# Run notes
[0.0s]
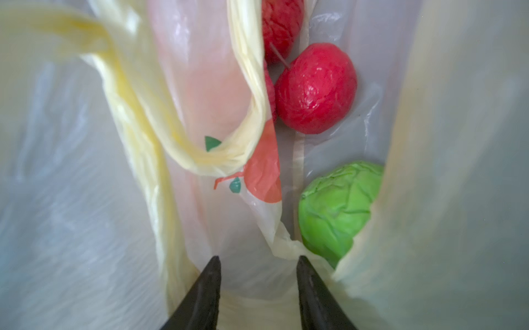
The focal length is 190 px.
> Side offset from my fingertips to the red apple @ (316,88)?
3.6 cm to the right
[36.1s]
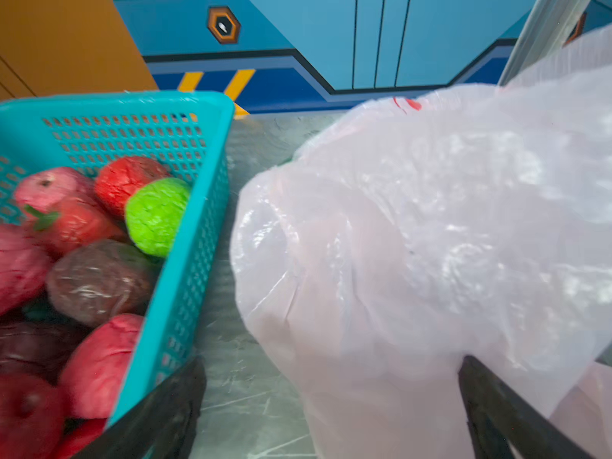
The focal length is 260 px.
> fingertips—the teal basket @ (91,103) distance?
~36.1 cm
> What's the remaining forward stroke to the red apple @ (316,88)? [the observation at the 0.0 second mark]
~6.8 cm
